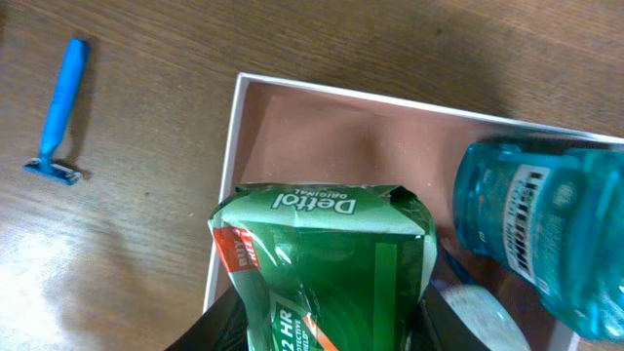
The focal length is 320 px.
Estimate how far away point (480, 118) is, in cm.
15.6
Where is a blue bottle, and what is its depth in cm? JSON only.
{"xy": [538, 203], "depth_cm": 14.5}
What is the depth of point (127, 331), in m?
0.278
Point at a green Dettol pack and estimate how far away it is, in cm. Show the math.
Location: (326, 247)
Endpoints: (225, 267), (432, 267)
Size in the image = 432 − 225 = 207 px
True size ≈ 4.9 cm
Distance from the camera = focal length × true size ÷ size in the image = 320 × 4.9 ÷ 207 = 7.6 cm
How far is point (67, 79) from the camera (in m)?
0.240
